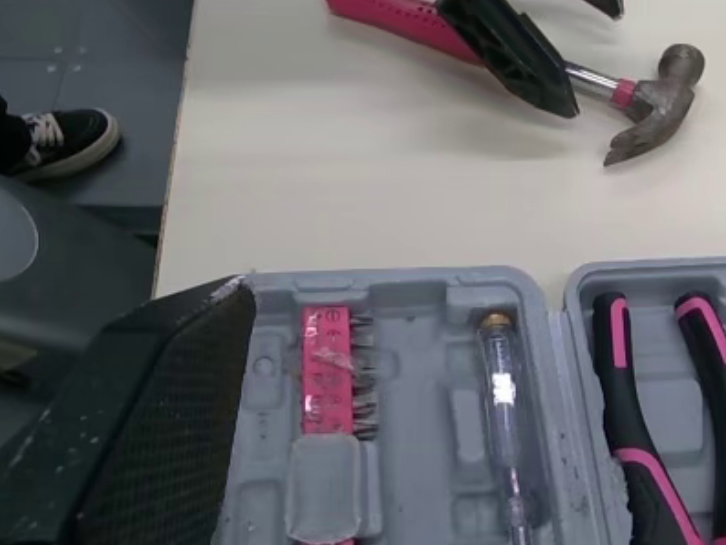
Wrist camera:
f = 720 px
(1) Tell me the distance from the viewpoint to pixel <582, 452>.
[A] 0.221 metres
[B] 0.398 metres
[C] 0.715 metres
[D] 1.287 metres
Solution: A
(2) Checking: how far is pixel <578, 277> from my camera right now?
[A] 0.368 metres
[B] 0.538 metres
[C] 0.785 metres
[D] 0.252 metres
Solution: D
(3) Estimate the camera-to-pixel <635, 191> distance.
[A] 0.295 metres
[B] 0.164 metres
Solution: A
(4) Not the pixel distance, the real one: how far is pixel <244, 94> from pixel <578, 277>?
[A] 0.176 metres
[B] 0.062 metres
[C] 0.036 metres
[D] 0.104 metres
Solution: A
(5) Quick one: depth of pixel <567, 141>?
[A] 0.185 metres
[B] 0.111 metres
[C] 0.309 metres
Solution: C
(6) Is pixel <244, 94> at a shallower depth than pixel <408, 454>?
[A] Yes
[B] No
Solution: B
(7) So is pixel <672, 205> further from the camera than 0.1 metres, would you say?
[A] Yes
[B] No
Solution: A
